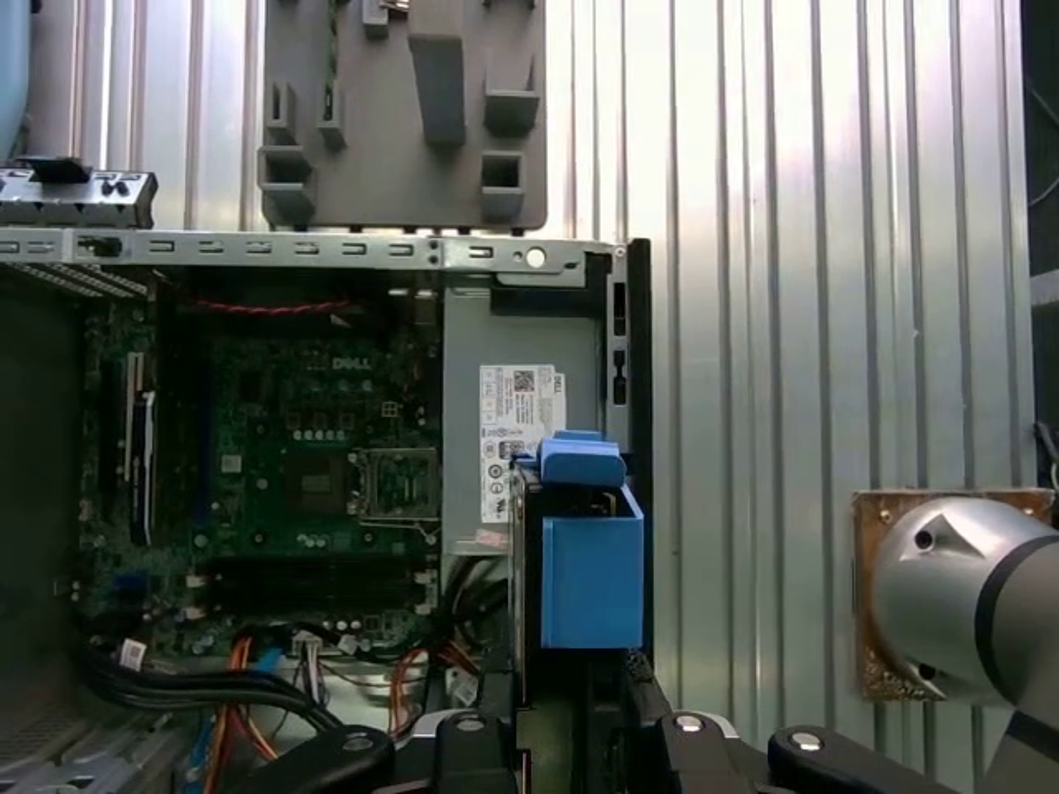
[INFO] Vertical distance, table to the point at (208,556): 16 millimeters
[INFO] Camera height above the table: 480 millimeters
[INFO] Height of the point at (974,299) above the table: 0 millimeters
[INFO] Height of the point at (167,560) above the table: 17 millimeters
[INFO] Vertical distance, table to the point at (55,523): 35 millimeters
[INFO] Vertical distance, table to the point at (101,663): 82 millimeters
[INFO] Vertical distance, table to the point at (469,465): 156 millimeters
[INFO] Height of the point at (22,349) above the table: 74 millimeters
